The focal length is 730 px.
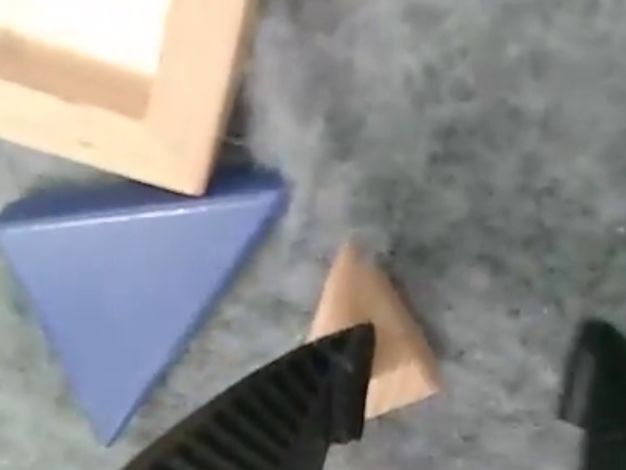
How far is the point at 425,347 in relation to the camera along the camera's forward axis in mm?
122

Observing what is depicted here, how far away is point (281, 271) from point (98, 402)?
0.042 meters

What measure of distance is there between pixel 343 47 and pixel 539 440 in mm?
79

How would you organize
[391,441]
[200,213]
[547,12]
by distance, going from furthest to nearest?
[391,441], [200,213], [547,12]

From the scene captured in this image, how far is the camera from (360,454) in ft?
0.455

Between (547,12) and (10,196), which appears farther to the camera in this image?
(10,196)

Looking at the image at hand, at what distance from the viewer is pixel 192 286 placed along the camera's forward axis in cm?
11.7

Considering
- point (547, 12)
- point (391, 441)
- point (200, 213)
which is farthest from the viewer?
point (391, 441)

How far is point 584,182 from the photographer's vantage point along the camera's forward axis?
10.1 centimetres

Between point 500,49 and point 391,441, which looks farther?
point 391,441

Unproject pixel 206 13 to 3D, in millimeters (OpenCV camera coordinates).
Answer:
(-13, -27, 90)

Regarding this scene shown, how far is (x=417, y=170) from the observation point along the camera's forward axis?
0.344ft

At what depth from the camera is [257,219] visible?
110 mm

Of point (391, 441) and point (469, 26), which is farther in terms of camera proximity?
point (391, 441)

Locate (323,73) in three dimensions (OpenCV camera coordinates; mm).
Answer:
(1, -22, 99)

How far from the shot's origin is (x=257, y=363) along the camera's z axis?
131mm

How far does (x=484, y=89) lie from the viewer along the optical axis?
97 millimetres

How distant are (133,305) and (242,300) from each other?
1.7 cm

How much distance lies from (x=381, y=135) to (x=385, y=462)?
0.222ft

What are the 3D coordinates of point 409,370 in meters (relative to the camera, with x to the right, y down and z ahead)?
(0.016, 0.022, 0.120)

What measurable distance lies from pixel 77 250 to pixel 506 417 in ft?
0.252

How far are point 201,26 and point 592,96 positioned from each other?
0.051 meters

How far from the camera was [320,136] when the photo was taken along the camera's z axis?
10.5cm
